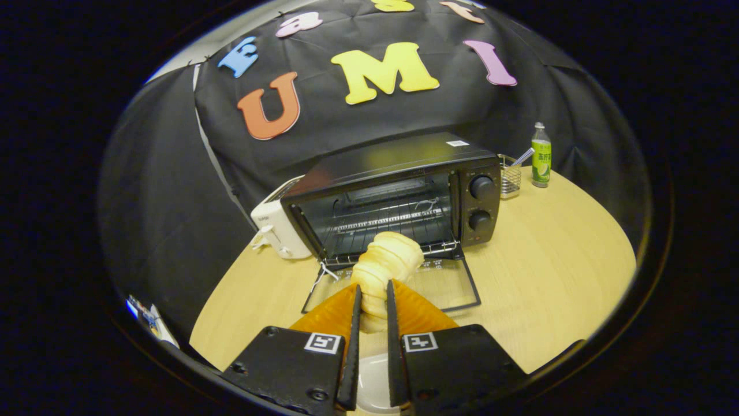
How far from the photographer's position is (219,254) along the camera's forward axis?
625 millimetres

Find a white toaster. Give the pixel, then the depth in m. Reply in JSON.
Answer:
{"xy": [276, 225], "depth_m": 0.361}

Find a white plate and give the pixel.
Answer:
(372, 381)

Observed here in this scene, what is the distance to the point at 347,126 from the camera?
58.6cm

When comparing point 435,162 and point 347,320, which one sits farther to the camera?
point 435,162

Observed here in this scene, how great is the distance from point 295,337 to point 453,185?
251 mm

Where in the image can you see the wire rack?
(392, 228)

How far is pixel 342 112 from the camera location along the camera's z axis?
0.56 meters

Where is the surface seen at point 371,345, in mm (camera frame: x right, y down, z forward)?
(-4, 212, 208)

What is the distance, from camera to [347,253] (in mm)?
341

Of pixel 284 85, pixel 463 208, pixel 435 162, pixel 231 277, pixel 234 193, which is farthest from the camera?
pixel 234 193

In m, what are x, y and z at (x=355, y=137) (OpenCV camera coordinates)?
(-0.065, -0.312, 0.603)

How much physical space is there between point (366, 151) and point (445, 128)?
0.37m

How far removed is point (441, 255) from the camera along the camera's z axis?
1.021 feet

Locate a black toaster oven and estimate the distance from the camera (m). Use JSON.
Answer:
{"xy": [404, 191], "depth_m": 0.475}

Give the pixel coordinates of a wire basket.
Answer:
(510,179)

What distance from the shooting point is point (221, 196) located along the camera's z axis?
2.226 ft

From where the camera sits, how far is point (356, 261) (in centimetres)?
33.2

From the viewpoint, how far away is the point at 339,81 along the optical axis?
1.660ft

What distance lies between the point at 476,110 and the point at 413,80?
0.25 metres

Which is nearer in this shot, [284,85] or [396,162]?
[396,162]

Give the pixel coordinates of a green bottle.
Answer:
(541, 157)

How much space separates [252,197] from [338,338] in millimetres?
918
